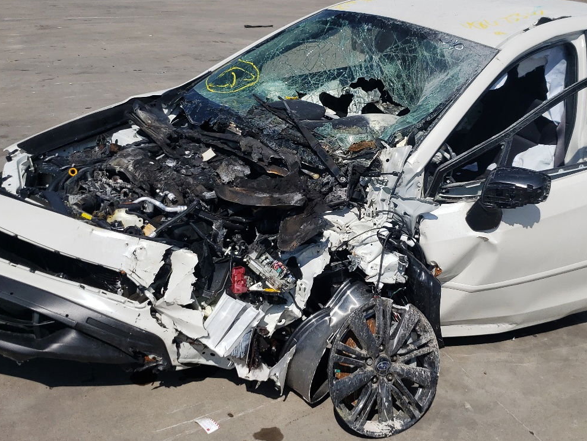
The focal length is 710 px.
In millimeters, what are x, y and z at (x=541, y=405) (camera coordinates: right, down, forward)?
(1178, 873, 3360)

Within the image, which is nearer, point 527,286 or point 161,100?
point 527,286

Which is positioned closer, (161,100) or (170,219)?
(170,219)

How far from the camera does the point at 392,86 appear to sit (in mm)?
3955

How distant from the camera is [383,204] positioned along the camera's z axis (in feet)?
10.1

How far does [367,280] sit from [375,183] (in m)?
0.43

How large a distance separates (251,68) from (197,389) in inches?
83.5

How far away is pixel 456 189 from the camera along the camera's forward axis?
10.8ft

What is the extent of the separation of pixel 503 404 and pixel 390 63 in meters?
1.95

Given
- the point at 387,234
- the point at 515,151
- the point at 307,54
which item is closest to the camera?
the point at 387,234

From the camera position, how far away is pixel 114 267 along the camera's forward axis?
2.91m

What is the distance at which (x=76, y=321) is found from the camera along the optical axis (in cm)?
286

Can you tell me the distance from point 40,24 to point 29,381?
582 inches

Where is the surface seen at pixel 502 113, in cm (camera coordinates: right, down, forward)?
(113, -58, 376)

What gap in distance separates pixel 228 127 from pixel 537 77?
1.72 m

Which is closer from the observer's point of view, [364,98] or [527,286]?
[527,286]

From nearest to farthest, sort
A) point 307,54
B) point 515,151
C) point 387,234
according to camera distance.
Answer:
point 387,234, point 515,151, point 307,54

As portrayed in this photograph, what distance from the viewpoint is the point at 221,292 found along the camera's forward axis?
3.00 metres

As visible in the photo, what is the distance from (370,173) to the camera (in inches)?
124

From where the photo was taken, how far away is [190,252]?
9.60 ft

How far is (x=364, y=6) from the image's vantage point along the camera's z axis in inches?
177

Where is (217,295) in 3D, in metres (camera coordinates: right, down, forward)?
(-0.32, 0.31, 3.00)

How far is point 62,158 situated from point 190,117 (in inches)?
29.5
